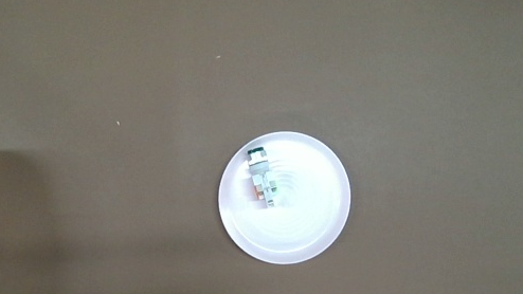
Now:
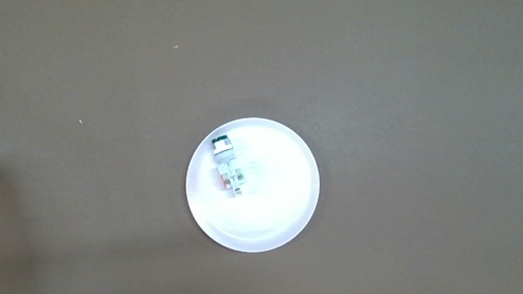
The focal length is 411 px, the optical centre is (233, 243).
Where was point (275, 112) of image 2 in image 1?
[311, 128]
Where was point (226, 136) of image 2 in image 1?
[262, 148]
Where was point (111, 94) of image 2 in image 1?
[151, 98]
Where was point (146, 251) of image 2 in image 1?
[173, 255]
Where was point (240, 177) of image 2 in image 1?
[274, 189]
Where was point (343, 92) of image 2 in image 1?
[379, 113]
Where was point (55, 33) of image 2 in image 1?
[101, 34]
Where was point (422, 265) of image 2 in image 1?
[444, 288]
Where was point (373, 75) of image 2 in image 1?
[409, 98]
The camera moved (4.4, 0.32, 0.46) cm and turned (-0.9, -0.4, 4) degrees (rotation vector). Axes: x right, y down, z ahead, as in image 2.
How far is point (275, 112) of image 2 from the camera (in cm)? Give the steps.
In image 1: (311, 128)
Lens distortion: small
Without the rotation = (311, 128) rotated by (0.9, 0.4, -4) degrees = (306, 116)
Shift in x = 306 − 275 = 31 px
Pixels from centre = 306 − 233 = 73 px
Depth = (focal length × move right − pixels from centre × move ahead) / shift = (411 × 4.4 − 73 × 0.46) / 31 = (1808.4 − 33.58) / 31 = 1774.82 / 31 = 57.3 cm
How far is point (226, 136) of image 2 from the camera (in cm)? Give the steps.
In image 1: (262, 148)
Lens distortion: small
Without the rotation = (262, 148) rotated by (0.9, 0.4, -4) degrees = (258, 139)
Shift in x = 258 − 226 = 32 px
Pixels from centre = 258 − 233 = 25 px
Depth = (focal length × move right − pixels from centre × move ahead) / shift = (411 × 4.4 − 25 × 0.46) / 32 = (1808.4 − 11.5) / 32 = 1796.9 / 32 = 56.2 cm
